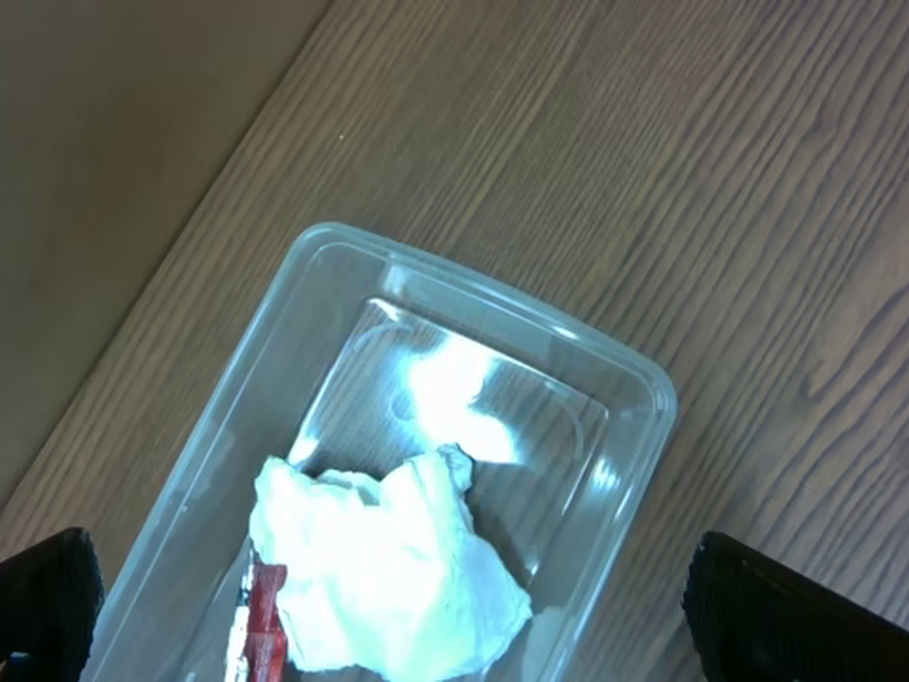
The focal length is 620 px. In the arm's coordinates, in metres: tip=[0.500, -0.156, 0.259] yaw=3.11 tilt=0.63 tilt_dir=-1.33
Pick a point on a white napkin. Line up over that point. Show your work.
White napkin: pixel (402, 597)
Going straight down, the gripper lands at: (483, 480)
Error right in the image ≈ -0.040 m
Error up in the image ≈ -0.057 m
Image right, in the arm's axes = (cos(yaw), sin(yaw)) = (cos(3.11), sin(3.11)) = (-1.000, 0.032)
Image up, in the arm's axes = (-sin(yaw), cos(yaw)) = (-0.032, -1.000)
Move = error right × image right + error up × image up = -0.040 × (-1.000, 0.032) + (-0.057) × (-0.032, -1.000) = (0.042, 0.056) m
Target = tip + move = (0.500, -0.156) + (0.042, 0.056) = (0.542, -0.100) m
Distance to move = √(0.042² + 0.056²) = 0.070 m
Lined up to begin with (within 0.02 m)? 0.070 ≥ 0.02, so no
